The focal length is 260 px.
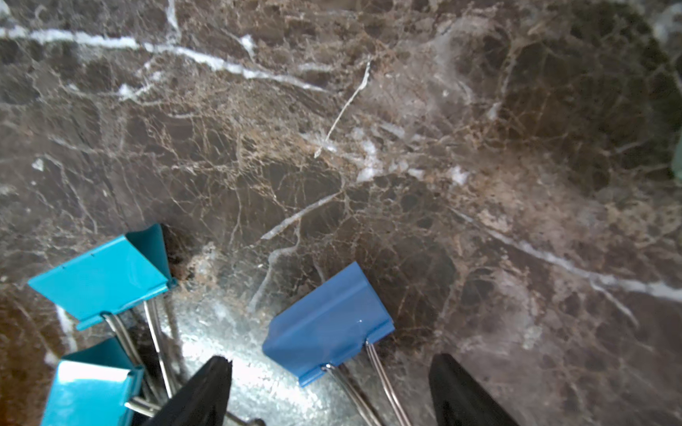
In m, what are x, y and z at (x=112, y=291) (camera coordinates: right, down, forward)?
(-0.109, 0.035, 0.117)

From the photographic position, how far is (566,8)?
0.135 metres

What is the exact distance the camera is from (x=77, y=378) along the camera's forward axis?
0.106 metres

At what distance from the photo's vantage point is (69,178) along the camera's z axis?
13.6 centimetres

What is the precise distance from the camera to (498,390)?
124 mm

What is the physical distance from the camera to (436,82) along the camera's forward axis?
0.134 m

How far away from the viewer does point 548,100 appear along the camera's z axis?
0.433ft

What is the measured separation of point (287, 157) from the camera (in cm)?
13.3

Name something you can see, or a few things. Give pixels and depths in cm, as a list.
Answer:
- blue clip (327, 319): 11.0 cm

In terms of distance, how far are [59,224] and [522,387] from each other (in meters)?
0.248

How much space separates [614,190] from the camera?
0.421 ft

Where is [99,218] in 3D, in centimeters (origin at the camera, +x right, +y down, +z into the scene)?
(-13.1, 0.3, 13.4)

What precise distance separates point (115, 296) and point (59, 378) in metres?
0.036

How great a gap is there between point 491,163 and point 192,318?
6.48 inches

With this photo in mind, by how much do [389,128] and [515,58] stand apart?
6.7 cm
